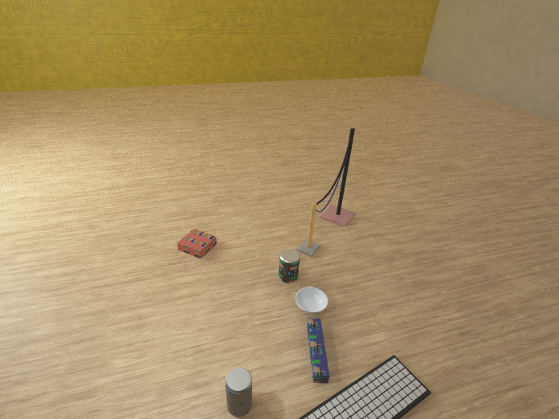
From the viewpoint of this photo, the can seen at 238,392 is 0.78 m away.
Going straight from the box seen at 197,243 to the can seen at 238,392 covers 0.68 m.
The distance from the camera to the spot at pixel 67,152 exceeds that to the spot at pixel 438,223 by 0.49 m.
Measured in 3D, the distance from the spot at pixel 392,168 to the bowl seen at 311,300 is 1.26 m.
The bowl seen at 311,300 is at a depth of 1.18 m.
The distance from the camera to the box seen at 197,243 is 1.35 m.
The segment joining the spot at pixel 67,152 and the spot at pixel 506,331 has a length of 2.47 m.
